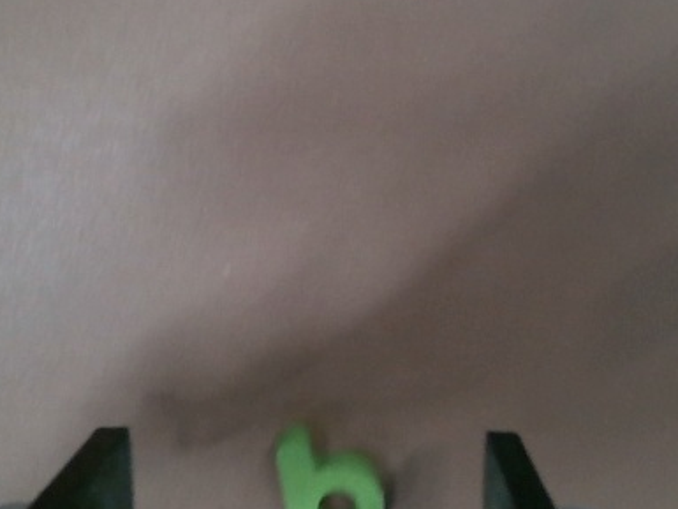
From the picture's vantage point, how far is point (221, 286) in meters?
0.17

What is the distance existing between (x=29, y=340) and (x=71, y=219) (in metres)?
0.03

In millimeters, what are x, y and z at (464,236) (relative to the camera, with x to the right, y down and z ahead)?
(31, -5, 169)

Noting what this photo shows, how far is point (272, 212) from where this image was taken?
6.54 inches

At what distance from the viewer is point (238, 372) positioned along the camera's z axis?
6.82 inches

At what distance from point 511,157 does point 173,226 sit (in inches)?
3.31

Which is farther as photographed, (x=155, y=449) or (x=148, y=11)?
(x=155, y=449)

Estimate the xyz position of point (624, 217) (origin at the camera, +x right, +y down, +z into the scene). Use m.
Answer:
(0.072, -0.009, 0.169)

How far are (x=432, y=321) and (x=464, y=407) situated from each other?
2.5 cm

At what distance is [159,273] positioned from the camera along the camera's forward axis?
6.61 inches

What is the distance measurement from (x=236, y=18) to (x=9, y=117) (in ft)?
0.19

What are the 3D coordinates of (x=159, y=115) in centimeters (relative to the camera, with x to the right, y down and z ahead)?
(-4.3, -3.3, 16.1)

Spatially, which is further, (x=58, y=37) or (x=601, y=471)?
(x=601, y=471)

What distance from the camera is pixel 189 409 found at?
0.17m

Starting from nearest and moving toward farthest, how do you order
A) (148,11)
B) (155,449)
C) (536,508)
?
(536,508)
(148,11)
(155,449)

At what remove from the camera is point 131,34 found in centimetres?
15.7

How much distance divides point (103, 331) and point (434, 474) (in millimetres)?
92

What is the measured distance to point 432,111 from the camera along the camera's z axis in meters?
0.16

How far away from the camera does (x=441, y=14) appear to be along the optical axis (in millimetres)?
159

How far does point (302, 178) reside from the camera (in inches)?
6.49

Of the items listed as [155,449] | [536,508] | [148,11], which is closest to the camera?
[536,508]

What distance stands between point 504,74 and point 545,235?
0.04 meters

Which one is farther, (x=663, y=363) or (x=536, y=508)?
(x=663, y=363)
